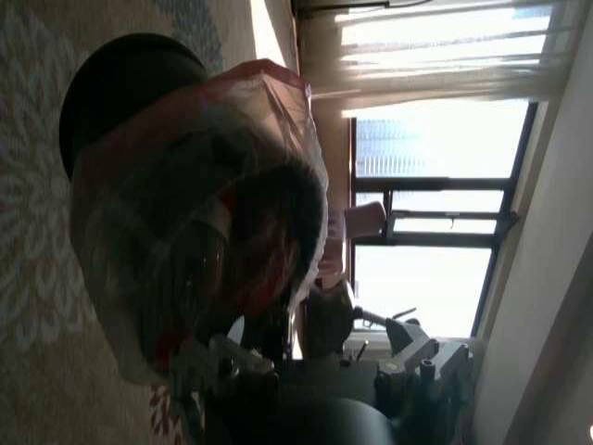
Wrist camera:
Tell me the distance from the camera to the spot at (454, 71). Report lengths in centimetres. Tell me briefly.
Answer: Around 277 cm.
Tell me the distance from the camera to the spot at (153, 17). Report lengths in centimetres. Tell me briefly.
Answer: Around 84 cm.
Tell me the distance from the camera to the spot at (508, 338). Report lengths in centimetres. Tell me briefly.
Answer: Around 345 cm.
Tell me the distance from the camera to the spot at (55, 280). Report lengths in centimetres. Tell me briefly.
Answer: Around 58 cm.
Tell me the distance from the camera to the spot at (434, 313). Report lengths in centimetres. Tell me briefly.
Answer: Around 437 cm.
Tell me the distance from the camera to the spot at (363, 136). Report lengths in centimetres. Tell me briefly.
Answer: Around 342 cm.
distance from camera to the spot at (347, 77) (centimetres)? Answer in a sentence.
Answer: Its depth is about 291 cm.
